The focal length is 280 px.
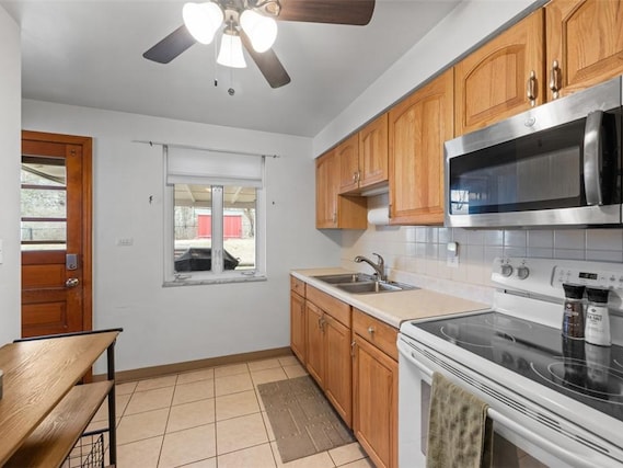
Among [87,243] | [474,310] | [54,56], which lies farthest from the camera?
[87,243]

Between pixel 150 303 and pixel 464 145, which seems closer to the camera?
pixel 464 145

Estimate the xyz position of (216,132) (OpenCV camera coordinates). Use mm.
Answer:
(-948, -1015, 2840)

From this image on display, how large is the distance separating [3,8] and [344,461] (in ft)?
9.44

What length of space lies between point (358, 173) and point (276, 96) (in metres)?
0.88

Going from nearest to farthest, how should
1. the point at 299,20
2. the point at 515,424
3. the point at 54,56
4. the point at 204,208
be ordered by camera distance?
the point at 515,424 < the point at 299,20 < the point at 54,56 < the point at 204,208

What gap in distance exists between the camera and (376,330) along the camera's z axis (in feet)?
4.79

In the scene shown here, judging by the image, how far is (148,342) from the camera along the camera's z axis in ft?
8.56

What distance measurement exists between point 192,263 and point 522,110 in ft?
9.25

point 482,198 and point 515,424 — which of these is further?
point 482,198

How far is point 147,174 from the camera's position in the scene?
2.62m

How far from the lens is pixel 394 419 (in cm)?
131

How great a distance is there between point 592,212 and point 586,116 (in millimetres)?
280

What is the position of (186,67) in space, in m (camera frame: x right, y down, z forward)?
(-0.80, -1.07, 1.83)

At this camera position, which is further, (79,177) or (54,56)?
(79,177)

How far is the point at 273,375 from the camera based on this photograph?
2.61m

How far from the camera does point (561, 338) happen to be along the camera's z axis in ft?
3.43

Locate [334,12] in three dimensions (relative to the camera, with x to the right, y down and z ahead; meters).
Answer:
(0.09, -0.83, 1.06)

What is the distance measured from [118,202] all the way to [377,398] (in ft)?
8.42

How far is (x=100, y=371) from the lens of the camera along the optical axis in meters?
2.48

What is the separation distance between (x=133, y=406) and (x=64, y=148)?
2147 mm

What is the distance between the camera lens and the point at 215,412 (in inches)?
81.5

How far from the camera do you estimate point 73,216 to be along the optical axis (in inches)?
94.0
